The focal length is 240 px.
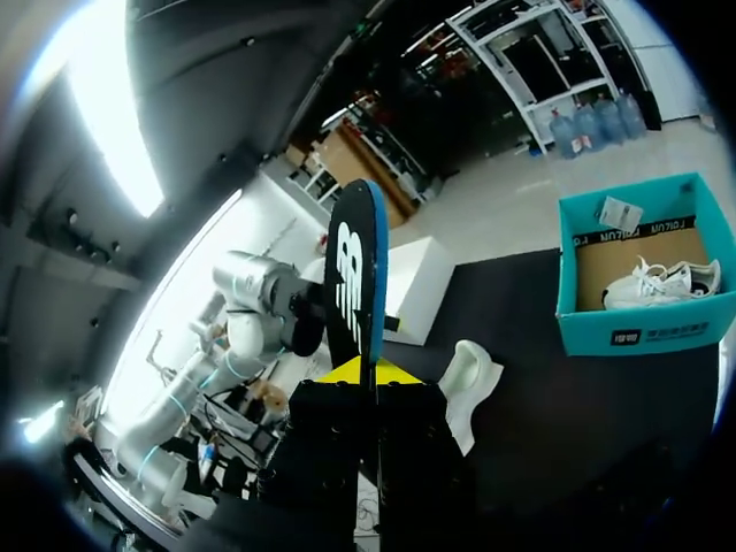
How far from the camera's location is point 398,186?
356.3 centimetres

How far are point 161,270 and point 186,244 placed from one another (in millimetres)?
771

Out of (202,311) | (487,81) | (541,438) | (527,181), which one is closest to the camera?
(541,438)

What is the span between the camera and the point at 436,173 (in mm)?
3618

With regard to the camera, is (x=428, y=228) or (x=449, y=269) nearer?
(x=449, y=269)

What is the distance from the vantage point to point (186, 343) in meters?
3.56

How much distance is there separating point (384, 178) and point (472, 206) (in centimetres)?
146.2

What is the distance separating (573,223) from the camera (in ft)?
1.32

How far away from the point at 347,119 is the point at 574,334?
360.8 centimetres

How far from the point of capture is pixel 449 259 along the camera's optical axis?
2.559ft

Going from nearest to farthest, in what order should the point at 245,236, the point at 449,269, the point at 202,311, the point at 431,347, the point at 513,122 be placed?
the point at 431,347 < the point at 449,269 < the point at 202,311 < the point at 513,122 < the point at 245,236

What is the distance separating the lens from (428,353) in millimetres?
631

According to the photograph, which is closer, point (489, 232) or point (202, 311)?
point (202, 311)

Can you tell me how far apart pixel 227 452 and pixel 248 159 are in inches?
210.96

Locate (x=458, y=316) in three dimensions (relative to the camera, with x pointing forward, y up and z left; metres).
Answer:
(0.640, -0.126, -0.246)

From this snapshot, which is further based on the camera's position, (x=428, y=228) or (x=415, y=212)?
(x=415, y=212)

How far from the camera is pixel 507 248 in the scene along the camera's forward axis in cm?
171.4

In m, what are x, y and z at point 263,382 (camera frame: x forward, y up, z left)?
(2.714, -1.439, 1.372)

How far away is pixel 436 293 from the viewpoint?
0.72 m

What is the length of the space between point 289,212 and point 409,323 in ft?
16.07

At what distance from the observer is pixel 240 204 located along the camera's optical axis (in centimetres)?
445.3

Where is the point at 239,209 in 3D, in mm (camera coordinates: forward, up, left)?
(4442, 1279, 2701)

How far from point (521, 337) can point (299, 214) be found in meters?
5.16
